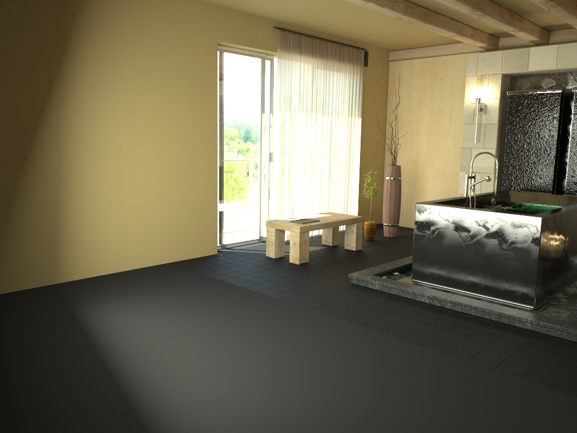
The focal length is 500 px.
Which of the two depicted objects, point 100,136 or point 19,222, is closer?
point 19,222

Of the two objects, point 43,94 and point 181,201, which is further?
point 181,201

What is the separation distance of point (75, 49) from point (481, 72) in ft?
15.6

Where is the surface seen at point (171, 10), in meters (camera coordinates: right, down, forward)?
(-1.15, -1.93, 4.88)

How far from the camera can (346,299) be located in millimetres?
4090

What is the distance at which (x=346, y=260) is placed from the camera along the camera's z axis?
5.43 metres

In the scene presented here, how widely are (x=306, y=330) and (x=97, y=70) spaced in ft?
9.58

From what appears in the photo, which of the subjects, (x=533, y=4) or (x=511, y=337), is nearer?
(x=511, y=337)

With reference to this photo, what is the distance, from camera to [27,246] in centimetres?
416

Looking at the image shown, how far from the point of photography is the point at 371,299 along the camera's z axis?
4.12m

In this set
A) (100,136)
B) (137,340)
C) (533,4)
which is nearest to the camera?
(137,340)

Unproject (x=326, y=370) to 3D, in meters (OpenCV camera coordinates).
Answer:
(0.21, 0.91, 2.82)

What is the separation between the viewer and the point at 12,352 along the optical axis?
2979 millimetres

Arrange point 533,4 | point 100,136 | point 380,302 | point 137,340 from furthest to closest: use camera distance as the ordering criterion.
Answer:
point 533,4 → point 100,136 → point 380,302 → point 137,340

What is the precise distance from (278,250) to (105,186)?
192 centimetres

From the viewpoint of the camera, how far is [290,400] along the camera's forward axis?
2.49 metres

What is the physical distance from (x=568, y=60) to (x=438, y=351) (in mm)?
4252

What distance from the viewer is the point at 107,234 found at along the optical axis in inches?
183

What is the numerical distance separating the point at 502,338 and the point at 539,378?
1.84ft

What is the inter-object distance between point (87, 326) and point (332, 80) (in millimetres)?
4562

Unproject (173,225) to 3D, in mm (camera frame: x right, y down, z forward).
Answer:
(-1192, 175, 5166)

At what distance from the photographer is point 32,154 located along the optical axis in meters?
4.11

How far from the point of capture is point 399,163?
7652 millimetres
